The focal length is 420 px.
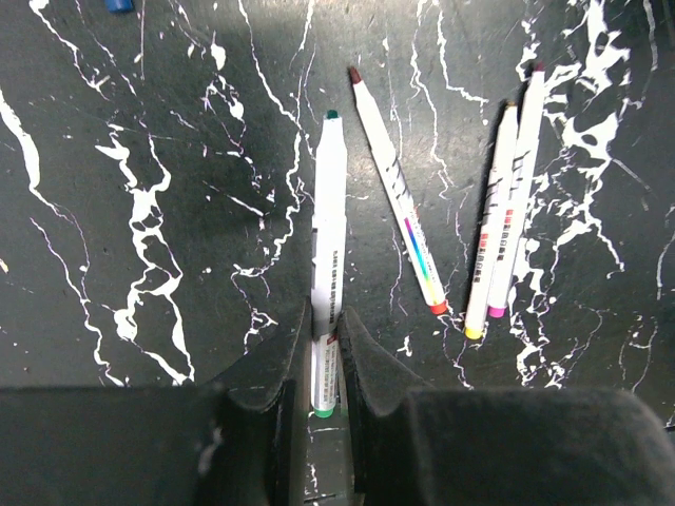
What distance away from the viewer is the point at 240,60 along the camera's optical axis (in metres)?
0.170

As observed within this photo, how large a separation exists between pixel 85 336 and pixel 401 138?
0.642 feet

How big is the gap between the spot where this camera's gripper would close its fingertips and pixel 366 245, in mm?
73

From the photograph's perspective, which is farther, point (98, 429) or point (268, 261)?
point (268, 261)

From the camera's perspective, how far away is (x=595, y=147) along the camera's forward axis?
203 millimetres

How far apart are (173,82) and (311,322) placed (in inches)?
4.63

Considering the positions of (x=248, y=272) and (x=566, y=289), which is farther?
(x=566, y=289)

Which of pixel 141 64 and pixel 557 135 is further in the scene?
pixel 557 135

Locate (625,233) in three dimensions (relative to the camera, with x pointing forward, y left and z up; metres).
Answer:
(0.228, -0.165, 0.012)

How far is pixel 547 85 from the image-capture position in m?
0.187

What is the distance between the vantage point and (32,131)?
0.174 m

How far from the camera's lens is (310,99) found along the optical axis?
0.588 feet

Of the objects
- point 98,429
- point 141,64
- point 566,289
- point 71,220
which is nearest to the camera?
point 98,429

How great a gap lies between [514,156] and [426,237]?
0.057 metres

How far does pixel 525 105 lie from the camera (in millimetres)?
185

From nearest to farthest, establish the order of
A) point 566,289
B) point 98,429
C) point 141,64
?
point 98,429
point 141,64
point 566,289

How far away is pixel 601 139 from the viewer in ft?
0.660

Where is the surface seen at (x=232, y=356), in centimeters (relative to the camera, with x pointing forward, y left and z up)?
(24.0, 5.7, -5.9)

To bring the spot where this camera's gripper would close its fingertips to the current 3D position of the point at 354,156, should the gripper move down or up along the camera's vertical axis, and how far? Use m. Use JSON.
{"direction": "up", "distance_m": 0.065}

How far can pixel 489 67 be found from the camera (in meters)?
0.181

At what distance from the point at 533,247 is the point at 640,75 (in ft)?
0.304

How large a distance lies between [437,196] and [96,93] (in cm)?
15.9

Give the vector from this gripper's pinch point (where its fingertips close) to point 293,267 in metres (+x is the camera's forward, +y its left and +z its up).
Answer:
(0.068, 0.017, 0.013)

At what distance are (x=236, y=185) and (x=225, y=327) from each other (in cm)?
8.3

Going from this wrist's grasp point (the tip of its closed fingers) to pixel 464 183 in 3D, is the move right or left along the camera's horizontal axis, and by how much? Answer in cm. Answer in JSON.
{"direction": "right", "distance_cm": 6.8}

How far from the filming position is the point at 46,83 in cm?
16.6

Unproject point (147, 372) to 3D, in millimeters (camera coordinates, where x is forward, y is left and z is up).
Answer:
(240, 107, -68)
